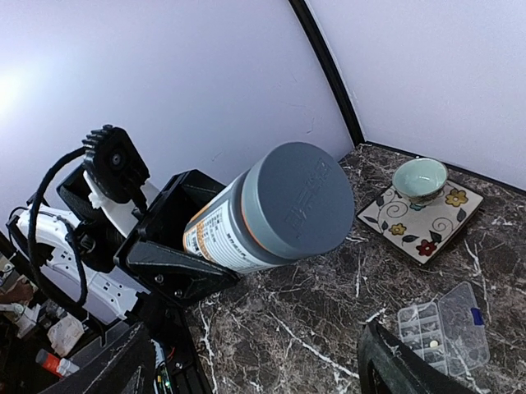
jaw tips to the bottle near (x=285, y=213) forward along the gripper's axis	3.4 cm
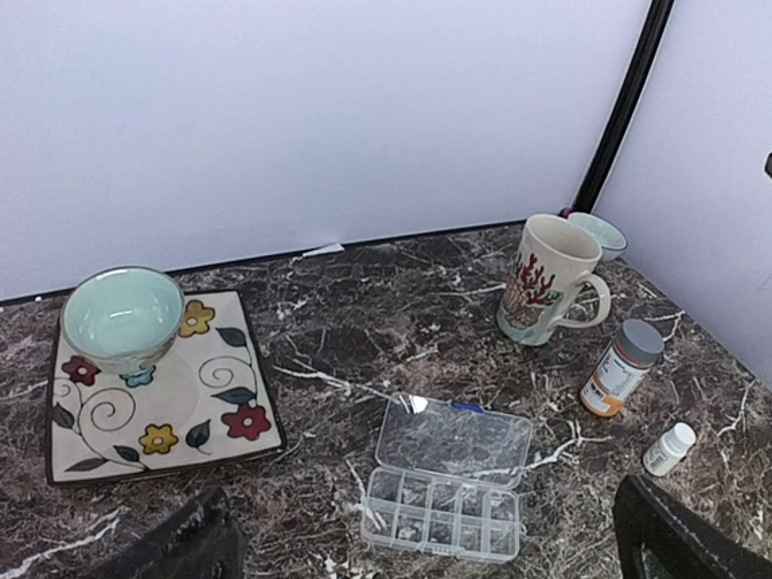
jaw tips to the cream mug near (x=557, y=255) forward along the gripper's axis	36.8 cm
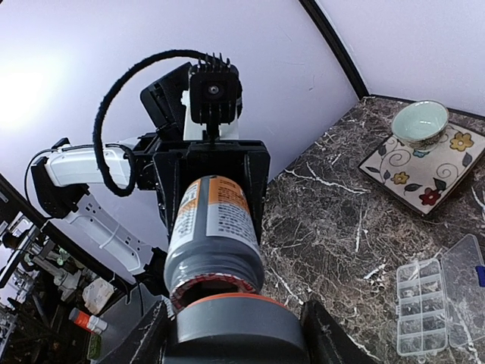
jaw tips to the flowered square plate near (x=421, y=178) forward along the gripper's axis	28.4 cm
